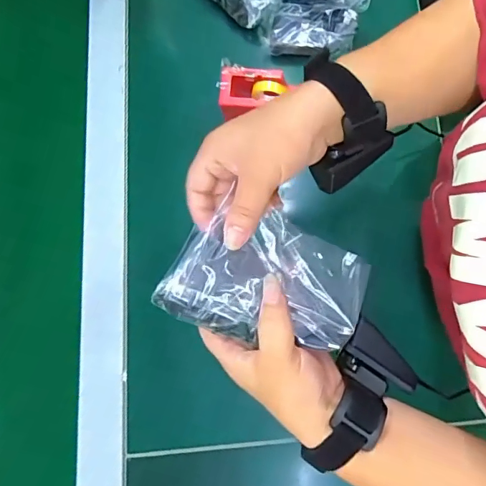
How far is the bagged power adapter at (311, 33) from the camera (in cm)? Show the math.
Endpoints: (269, 29), (356, 32)
True size: about 11.3 cm
Size in the image = sqrt((356 - 269)^2 + (32 - 29)^2) = 87 px
Focal length: about 440 px
Distance from the camera = focal length * true size / size in the image = 440 * 11.3 / 87 = 57.1 cm
